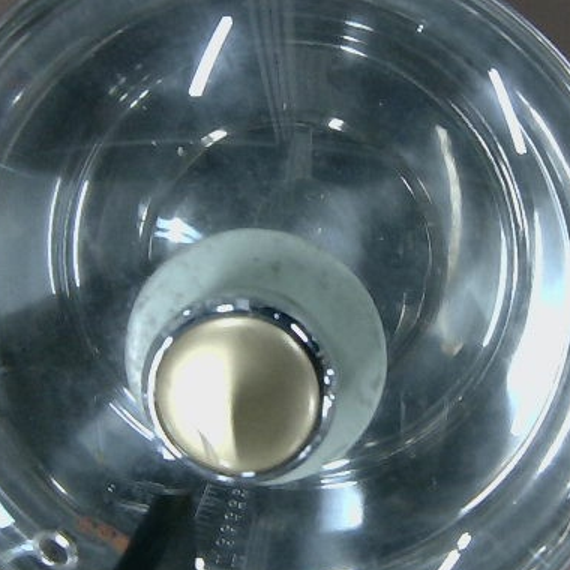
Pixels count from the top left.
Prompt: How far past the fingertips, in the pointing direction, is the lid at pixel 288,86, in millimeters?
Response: Approx. 130 mm.

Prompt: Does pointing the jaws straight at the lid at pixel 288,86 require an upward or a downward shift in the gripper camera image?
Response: Up.

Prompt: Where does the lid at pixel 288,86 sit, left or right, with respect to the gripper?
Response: Left.

